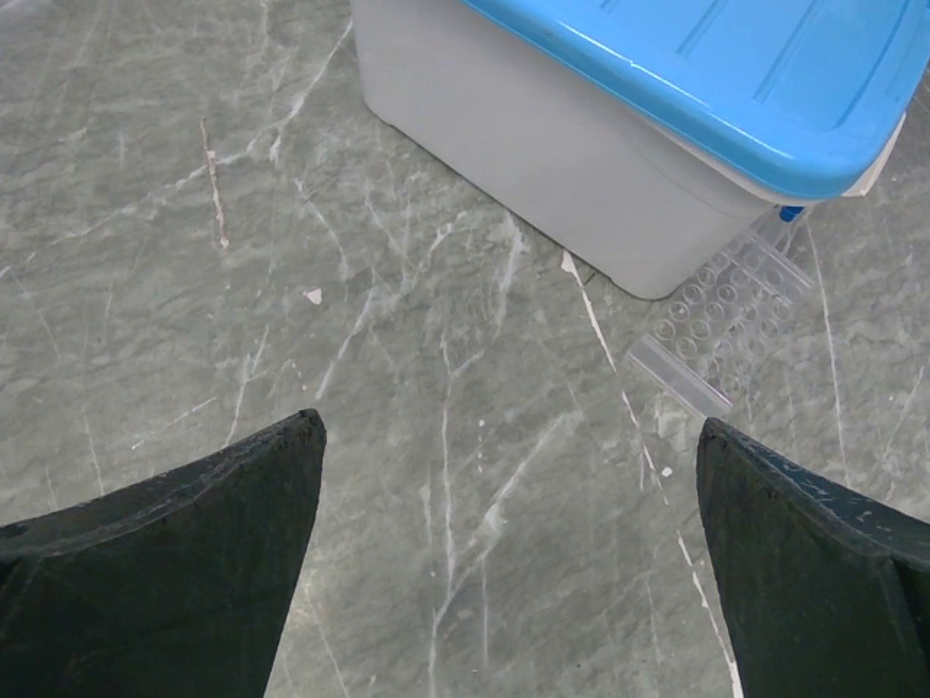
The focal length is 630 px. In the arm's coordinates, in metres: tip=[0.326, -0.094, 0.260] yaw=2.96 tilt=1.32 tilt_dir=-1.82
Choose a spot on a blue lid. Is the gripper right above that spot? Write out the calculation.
Blue lid: pixel (779, 79)
Where the gripper would land: (434, 549)
Offset right in the picture ≈ 0.137 m
Offset up in the picture ≈ 0.199 m
Picture right, in the arm's axes = (cos(yaw), sin(yaw)) = (cos(2.96), sin(2.96)) = (-0.984, 0.181)
Picture up, in the arm's axes = (-sin(yaw), cos(yaw)) = (-0.181, -0.984)
Move = offset right × picture right + offset up × picture up = 0.137 × (-0.984, 0.181) + 0.199 × (-0.181, -0.984) = (-0.171, -0.171) m
New position = tip + move = (0.326, -0.094) + (-0.171, -0.171) = (0.155, -0.265) m
Distance to move = √((-0.171)² + (-0.171)²) = 0.242 m
Lined up (within 0.02 m)? 0.242 ≥ 0.02, so no
